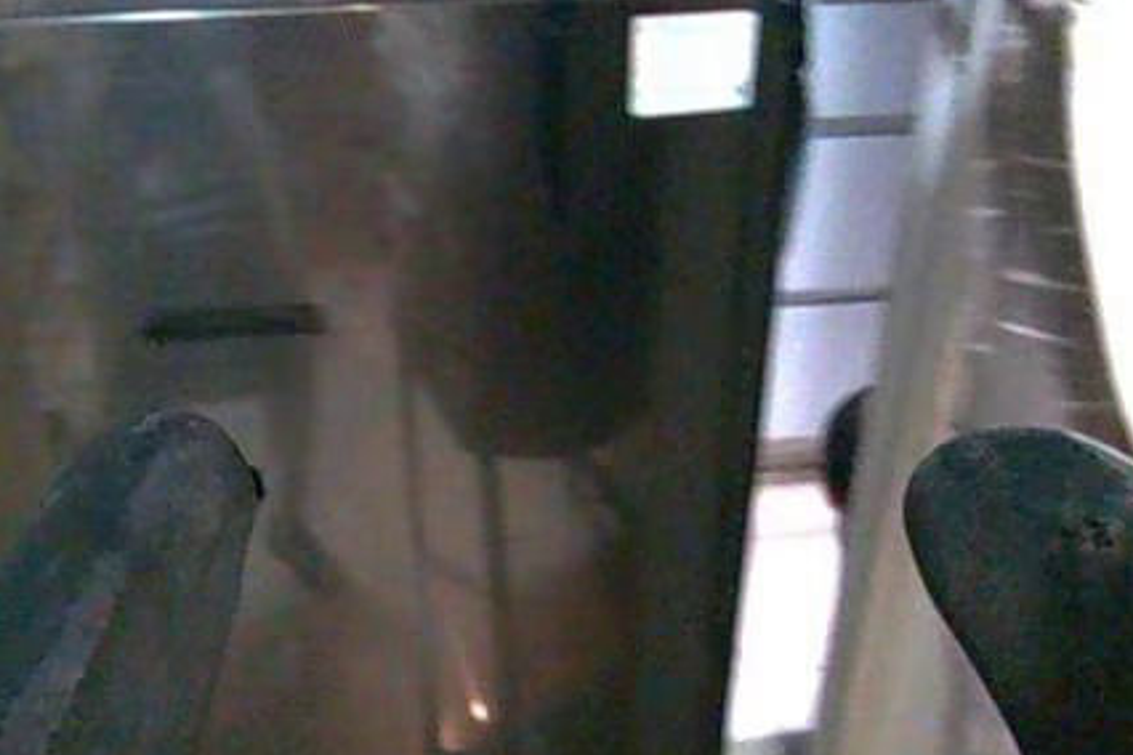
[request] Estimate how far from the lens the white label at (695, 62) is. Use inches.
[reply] The depth is 20.0 inches.
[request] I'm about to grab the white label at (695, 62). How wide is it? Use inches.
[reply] About 2.4 inches across.
